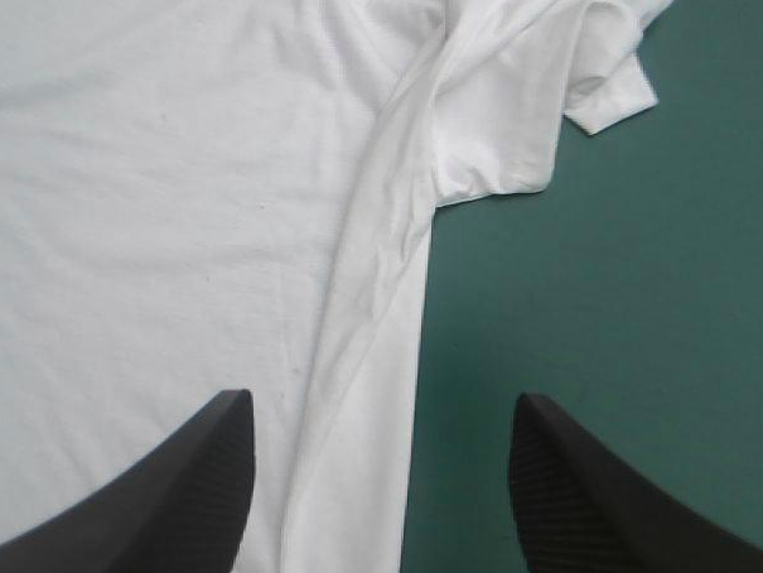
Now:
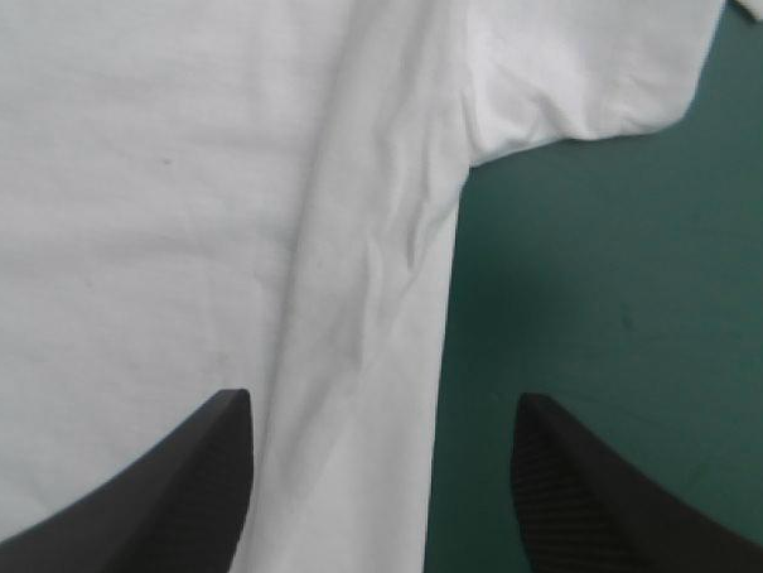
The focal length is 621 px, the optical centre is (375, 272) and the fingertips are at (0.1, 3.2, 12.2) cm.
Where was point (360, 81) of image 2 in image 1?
[375, 160]
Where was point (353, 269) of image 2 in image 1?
[369, 263]
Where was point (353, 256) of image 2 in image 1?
[369, 256]
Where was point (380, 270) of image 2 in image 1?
[385, 263]
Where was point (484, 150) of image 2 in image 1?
[444, 196]
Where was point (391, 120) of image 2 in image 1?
[392, 178]
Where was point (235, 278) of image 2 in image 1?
[297, 274]
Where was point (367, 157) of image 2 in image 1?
[378, 198]
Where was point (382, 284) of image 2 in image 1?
[386, 271]
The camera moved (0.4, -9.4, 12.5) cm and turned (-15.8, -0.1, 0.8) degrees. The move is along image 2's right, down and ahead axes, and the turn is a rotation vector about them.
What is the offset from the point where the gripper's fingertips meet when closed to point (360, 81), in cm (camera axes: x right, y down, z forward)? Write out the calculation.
In image 1: (375, 160)
Lens distortion: small
With the camera's turn undone = (375, 160) rotated by (15.8, 0.1, -0.8) degrees = (373, -31)
Disparity in y = -31 - 81 = -112 px
Pixels from centre = -31 - 272 = -303 px
Depth = (focal length * move down - pixels from centre * move ahead) / disparity = (621 * (-9.4) - (-303) * 12.5) / (-112) = (-5837.4 - (-3787.5)) / (-112) = -2049.9 / (-112) = 18.3 cm
Right of the camera = (x - centre x) * depth / focal length = (360 - 375) * 18.3 / 621 = -0.4 cm
Down from the camera = (y - centre y) * depth / focal length = (81 - 272) * 18.3 / 621 = -5.6 cm
From the fingertips = (right, down, depth) - fingertips = (-0.4, -5.6, 18.3) - (0.1, 3.2, 12.2) = (-0.5, -8.8, 6.1) cm
Between the fingers? no
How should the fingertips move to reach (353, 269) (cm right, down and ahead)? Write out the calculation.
In image 1: (369, 263)
Lens distortion: small
With the camera's turn undone = (369, 263) rotated by (15.8, 0.1, -0.8) degrees = (368, 87)
Disparity in y = 87 - 269 = -182 px
Pixels from centre = 87 - 272 = -185 px
Depth = (focal length * move down - pixels from centre * move ahead) / disparity = (621 * (-9.4) - (-185) * 12.5) / (-182) = (-5837.4 - (-2312.5)) / (-182) = -3524.9 / (-182) = 19.4 cm
Right of the camera = (x - centre x) * depth / focal length = (353 - 375) * 19.4 / 621 = -0.7 cm
Down from the camera = (y - centre y) * depth / focal length = (269 - 272) * 19.4 / 621 = -0.1 cm
From the fingertips = (right, down, depth) - fingertips = (-0.7, -0.1, 19.4) - (0.1, 3.2, 12.2) = (-0.8, -3.3, 7.2) cm
Between the fingers? no
